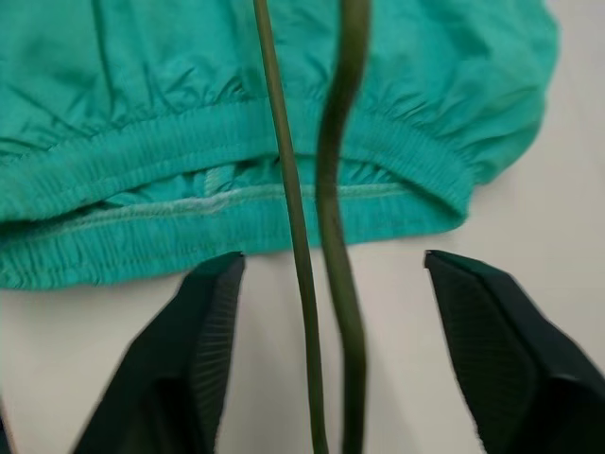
- the surface at column 494, row 28 depth beyond the surface at column 95, row 69: 43 millimeters
- 3D dist the surface at column 33, row 356 to the surface at column 95, row 69: 108 millimeters
- the surface at column 259, row 230 range from camera: 167 millimeters
